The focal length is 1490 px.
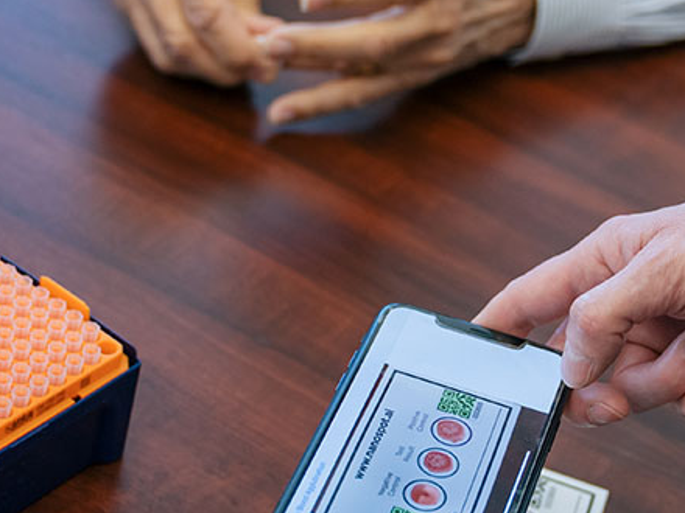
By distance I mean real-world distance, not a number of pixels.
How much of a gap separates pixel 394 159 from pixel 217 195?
0.14 metres

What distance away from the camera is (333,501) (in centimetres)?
68

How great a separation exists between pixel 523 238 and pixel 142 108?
0.28m

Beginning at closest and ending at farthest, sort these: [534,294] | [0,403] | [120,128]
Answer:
1. [0,403]
2. [534,294]
3. [120,128]

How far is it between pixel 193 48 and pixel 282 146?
9cm

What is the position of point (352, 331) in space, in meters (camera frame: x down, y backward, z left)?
(0.04, -0.86, -0.01)

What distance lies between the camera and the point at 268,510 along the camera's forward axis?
29.2 inches

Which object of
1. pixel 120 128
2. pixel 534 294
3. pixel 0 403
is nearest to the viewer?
pixel 0 403

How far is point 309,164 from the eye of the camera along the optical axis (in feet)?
3.29

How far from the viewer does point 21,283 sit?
0.74 m

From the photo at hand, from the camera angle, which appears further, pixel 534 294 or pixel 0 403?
pixel 534 294

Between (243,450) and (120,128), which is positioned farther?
(120,128)

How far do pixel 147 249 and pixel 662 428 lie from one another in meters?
0.32

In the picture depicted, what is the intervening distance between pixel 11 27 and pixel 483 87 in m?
0.35

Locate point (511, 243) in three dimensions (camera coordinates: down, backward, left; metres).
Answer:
(-0.01, -0.95, -0.11)

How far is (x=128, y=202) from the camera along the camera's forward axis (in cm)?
93

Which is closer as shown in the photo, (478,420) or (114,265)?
(478,420)

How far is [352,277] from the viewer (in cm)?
90

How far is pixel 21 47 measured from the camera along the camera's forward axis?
1.04m

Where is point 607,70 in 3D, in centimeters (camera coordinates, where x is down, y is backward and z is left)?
(-15, -116, -21)

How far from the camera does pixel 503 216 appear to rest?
3.20 feet

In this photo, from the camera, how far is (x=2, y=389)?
2.23 ft

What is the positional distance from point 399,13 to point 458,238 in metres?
0.21
